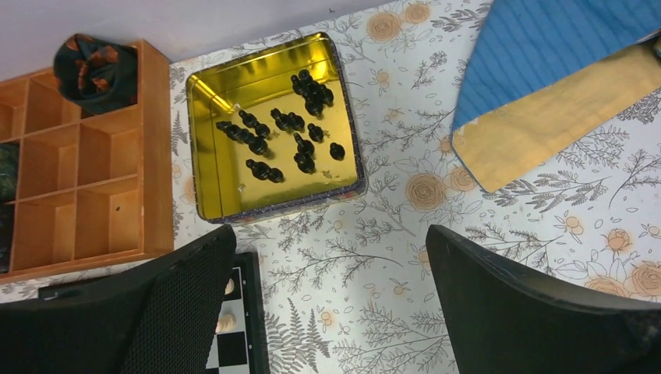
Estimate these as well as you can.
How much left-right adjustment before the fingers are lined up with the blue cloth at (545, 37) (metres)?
0.206 m to the right.

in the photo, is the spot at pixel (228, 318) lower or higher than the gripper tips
Lower.

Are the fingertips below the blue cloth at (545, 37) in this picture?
Yes.

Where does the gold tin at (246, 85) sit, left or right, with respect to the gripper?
Left.

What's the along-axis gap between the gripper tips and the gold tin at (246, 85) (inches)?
10.4 in.

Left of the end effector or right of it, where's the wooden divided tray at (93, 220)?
Left.

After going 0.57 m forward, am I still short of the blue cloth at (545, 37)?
No.

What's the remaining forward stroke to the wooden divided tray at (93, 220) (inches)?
5.7 in.

